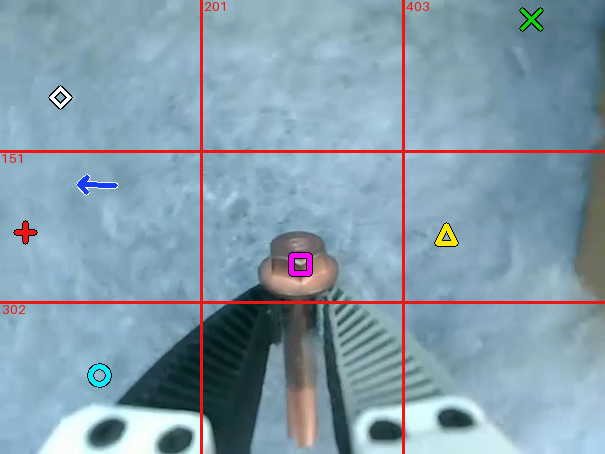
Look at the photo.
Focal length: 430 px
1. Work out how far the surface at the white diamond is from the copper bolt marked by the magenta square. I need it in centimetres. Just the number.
8.4
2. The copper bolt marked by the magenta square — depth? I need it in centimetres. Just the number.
11.2
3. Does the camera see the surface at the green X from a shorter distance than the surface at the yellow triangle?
Yep
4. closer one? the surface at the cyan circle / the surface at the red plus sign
surface at the red plus sign
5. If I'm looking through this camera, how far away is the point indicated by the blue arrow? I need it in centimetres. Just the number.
13.3
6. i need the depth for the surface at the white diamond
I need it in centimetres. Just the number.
12.3
